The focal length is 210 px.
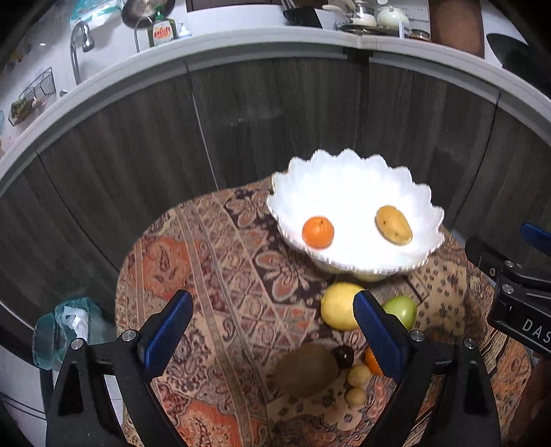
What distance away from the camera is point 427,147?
0.36m

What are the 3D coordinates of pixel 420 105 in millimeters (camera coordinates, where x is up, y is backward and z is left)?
(287, -317, -329)

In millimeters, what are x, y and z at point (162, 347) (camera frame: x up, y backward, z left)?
(-47, -69, 46)

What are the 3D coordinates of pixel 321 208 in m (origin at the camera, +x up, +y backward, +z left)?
(0.046, -0.369, -0.086)

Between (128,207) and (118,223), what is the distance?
0.204 feet

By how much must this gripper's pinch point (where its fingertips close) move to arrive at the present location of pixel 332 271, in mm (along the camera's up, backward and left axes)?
(-11, -116, -72)

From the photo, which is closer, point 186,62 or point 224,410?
point 224,410

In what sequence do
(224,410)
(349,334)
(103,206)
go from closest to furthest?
(224,410) < (349,334) < (103,206)

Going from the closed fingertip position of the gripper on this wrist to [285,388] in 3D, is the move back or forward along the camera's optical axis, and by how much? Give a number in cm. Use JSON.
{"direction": "forward", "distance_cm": 3.5}

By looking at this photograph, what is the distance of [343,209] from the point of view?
366 mm

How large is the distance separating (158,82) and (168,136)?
0.13m

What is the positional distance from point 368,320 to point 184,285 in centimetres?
27.3

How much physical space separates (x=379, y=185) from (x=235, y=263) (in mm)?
305

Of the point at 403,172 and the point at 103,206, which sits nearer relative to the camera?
the point at 403,172

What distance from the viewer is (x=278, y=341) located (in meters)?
0.23

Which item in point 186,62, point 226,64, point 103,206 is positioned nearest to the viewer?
point 186,62

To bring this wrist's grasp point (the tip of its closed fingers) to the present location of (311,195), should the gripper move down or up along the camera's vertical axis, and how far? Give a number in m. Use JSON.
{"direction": "up", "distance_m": 0.105}

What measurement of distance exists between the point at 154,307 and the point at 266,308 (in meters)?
0.17

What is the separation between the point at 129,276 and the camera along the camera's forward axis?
0.30m

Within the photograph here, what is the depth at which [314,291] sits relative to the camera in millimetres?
274

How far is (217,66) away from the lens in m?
0.32

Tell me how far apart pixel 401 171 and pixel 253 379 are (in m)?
0.42

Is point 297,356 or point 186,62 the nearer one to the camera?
point 297,356

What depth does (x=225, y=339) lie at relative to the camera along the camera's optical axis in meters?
0.23

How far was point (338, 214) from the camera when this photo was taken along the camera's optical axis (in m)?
0.36

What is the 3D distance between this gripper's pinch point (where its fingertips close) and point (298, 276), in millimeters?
168

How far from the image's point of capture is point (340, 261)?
29.3cm
